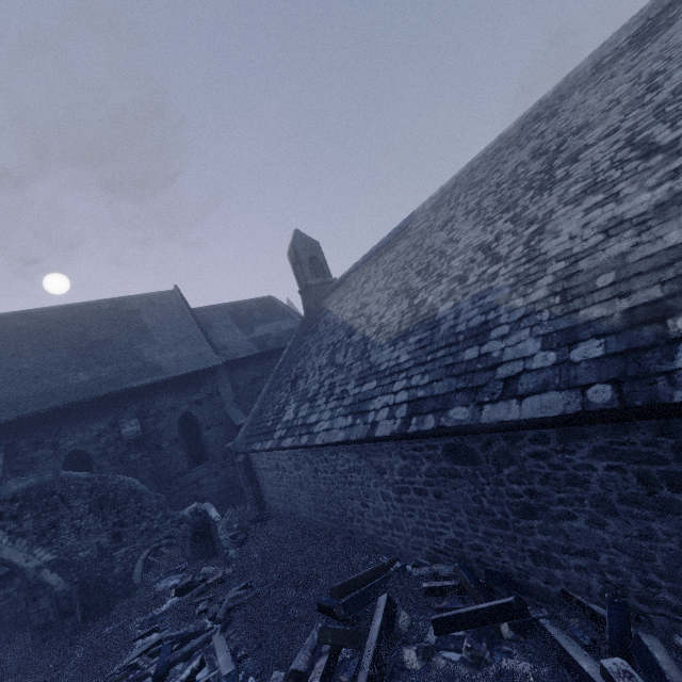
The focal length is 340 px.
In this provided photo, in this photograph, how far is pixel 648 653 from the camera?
10.6 ft

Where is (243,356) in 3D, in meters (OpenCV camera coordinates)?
(-5.24, 0.83, 18.31)

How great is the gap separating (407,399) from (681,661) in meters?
4.24

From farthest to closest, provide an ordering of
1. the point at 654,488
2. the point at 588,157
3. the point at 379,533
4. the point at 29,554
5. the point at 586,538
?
the point at 29,554
the point at 379,533
the point at 588,157
the point at 586,538
the point at 654,488

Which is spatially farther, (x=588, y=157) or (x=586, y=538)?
(x=588, y=157)

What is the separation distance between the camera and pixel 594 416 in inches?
138

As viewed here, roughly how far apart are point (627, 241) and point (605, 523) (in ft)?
11.1

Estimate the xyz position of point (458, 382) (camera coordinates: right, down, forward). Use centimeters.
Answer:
(189, 66, 547)

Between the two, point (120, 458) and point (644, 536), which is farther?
point (120, 458)

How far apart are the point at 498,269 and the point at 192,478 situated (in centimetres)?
1547

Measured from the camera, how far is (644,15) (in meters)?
7.00

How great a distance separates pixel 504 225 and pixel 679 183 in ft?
9.70

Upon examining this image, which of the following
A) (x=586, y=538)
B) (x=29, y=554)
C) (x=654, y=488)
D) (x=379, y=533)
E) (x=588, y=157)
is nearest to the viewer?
(x=654, y=488)

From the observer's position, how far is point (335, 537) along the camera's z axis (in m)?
9.02

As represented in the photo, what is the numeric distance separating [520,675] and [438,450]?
8.89ft

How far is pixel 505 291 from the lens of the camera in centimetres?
571

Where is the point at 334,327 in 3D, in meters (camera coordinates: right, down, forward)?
(-0.27, -0.51, 13.10)

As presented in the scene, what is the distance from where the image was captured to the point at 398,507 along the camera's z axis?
22.5 feet

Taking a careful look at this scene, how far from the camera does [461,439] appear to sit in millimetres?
5199

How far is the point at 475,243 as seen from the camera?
7465mm

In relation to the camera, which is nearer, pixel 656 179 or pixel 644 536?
pixel 644 536

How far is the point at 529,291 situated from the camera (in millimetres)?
5238

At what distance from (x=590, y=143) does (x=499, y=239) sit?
7.04 ft
